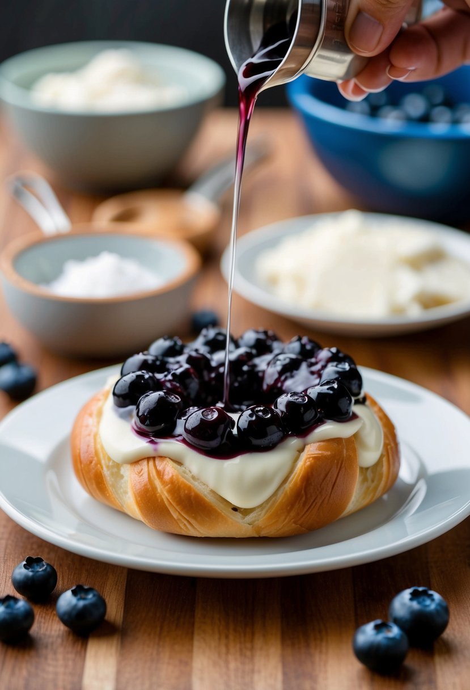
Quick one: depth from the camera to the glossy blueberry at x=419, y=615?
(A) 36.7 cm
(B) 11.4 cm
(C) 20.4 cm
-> (A)
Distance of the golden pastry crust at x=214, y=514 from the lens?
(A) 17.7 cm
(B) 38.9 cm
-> (B)
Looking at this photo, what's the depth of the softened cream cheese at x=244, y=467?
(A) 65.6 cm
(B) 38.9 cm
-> (B)
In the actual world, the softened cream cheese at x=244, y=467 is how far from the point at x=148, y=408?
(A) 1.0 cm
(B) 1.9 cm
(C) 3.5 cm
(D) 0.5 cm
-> (C)
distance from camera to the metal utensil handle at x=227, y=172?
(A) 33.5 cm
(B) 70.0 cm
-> (B)
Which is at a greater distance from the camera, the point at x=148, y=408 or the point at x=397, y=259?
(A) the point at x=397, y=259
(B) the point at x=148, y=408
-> (A)
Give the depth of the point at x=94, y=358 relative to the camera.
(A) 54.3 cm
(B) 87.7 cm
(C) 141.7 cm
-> (A)
